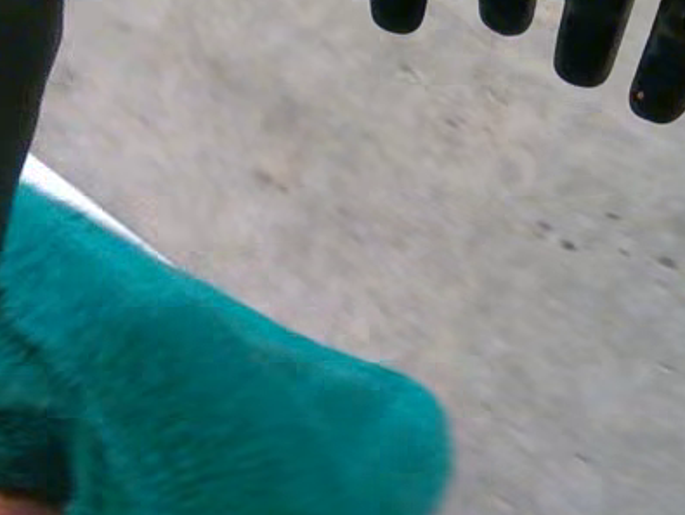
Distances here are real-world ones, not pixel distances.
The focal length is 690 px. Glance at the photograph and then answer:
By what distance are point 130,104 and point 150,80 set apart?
2.7 cm

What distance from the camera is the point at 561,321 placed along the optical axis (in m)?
0.53

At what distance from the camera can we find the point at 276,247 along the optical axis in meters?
0.58

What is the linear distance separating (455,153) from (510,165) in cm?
4.5

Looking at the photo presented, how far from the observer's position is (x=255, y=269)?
0.58 metres

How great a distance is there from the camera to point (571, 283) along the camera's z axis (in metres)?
0.53

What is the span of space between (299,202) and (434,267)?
0.12 metres

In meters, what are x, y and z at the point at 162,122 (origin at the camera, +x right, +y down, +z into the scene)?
(-0.154, -0.116, 0.595)

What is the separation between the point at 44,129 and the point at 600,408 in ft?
1.74

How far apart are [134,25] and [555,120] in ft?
1.19

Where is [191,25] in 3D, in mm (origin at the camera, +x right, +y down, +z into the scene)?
(-126, -196, 585)

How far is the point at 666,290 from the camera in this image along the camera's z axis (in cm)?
51.2

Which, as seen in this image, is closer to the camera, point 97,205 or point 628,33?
point 628,33

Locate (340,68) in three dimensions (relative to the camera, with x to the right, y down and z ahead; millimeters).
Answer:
(-1, -153, 560)

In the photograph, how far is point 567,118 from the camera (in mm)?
523

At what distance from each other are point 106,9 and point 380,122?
10.26 inches

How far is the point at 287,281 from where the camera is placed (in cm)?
57.7

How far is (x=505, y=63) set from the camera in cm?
53.2

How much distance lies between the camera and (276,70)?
571 millimetres
